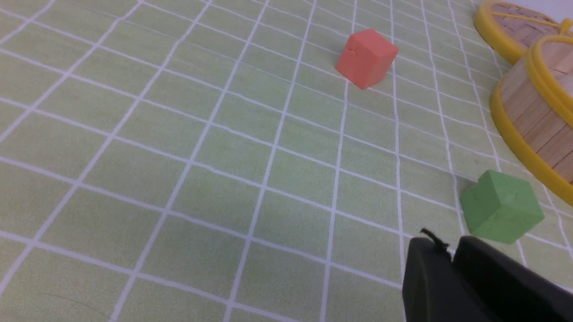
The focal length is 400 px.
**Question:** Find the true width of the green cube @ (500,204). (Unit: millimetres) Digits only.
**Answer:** 55

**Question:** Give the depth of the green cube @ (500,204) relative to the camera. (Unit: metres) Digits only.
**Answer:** 0.281

